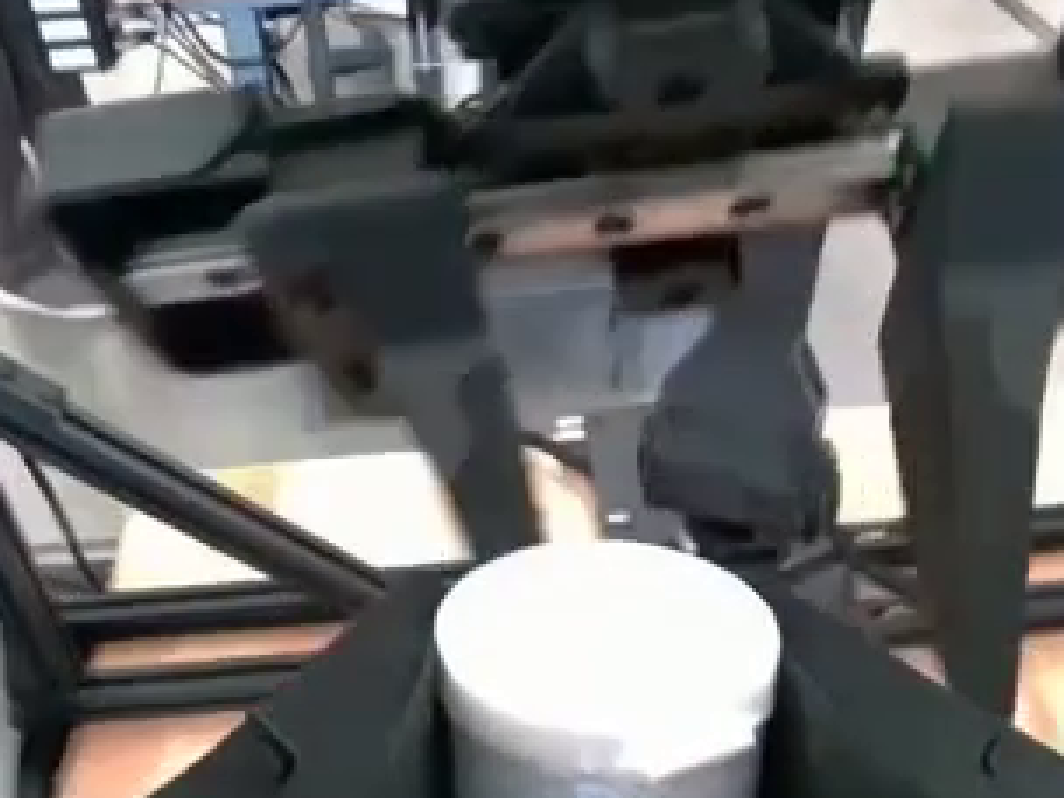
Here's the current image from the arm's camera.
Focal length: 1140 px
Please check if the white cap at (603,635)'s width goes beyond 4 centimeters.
No
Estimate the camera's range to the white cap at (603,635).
0.088 meters or so.
